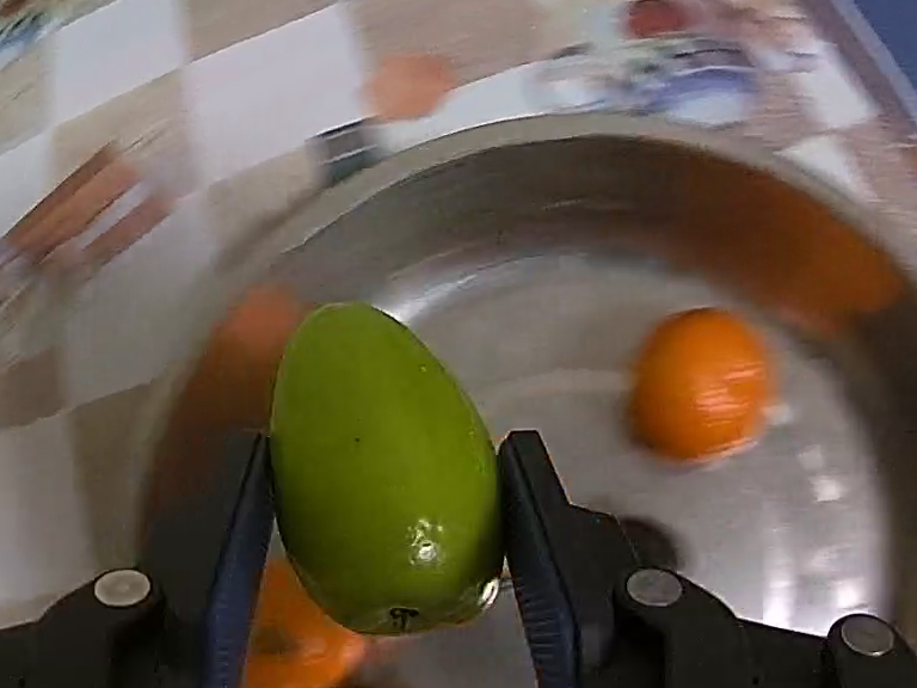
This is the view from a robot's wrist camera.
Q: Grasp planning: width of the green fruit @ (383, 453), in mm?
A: To grasp the green fruit @ (383, 453), the gripper must open about 34 mm.
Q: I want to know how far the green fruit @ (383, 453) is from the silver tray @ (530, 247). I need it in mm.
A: The actual distance between the green fruit @ (383, 453) and the silver tray @ (530, 247) is close to 110 mm.
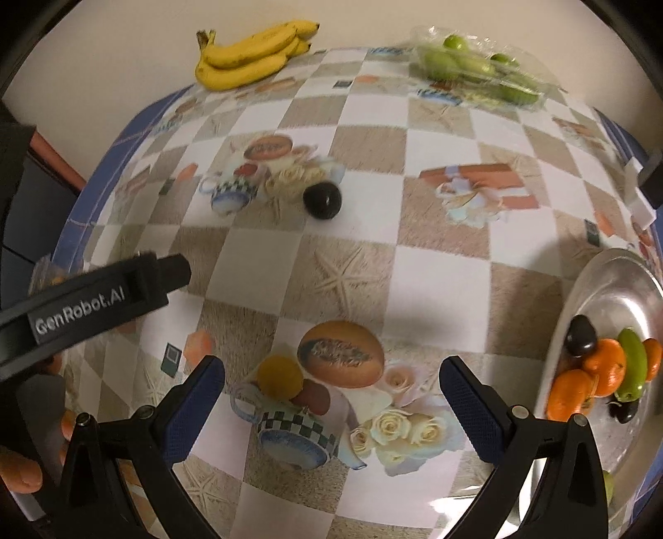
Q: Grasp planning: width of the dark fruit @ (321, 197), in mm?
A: To grasp the dark fruit @ (321, 197), the gripper must open about 25 mm.
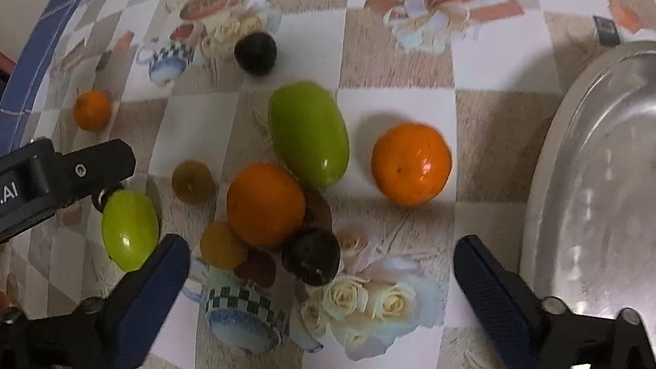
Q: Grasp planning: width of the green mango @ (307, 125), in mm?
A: To grasp the green mango @ (307, 125), the gripper must open about 35 mm.
